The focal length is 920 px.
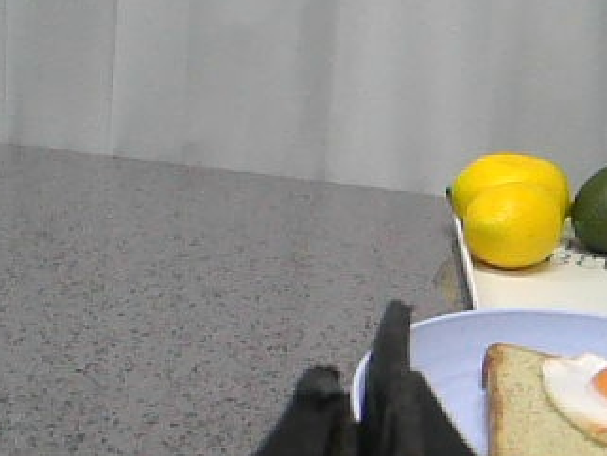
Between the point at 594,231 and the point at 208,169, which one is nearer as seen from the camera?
the point at 594,231

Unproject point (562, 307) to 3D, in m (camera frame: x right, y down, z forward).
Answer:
(0.153, 0.047, 0.539)

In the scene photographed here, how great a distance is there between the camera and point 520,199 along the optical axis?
22.98 inches

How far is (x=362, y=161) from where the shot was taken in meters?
0.802

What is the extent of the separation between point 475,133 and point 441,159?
0.122 feet

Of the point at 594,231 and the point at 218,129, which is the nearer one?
the point at 594,231

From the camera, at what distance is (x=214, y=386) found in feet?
1.314

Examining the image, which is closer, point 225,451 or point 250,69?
point 225,451

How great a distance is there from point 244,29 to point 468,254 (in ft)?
0.993

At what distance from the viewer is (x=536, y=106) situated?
0.776 metres

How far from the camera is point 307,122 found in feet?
2.604

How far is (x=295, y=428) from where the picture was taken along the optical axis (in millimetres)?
103

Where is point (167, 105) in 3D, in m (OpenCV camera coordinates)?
(-0.114, -0.104, 0.793)

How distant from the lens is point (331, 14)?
76.7cm

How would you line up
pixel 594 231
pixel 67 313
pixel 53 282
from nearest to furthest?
1. pixel 67 313
2. pixel 53 282
3. pixel 594 231

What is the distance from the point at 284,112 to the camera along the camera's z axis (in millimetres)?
792

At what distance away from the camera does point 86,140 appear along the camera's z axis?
31.80 inches

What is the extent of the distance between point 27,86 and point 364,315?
1.409 feet

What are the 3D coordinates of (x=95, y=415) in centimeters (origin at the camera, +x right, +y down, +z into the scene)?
(-8.0, 7.3, 36.8)

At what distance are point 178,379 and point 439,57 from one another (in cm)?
45.3

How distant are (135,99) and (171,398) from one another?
451 millimetres

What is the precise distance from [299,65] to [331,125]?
0.058 meters

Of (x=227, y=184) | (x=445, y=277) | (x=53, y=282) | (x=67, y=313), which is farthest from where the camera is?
(x=227, y=184)
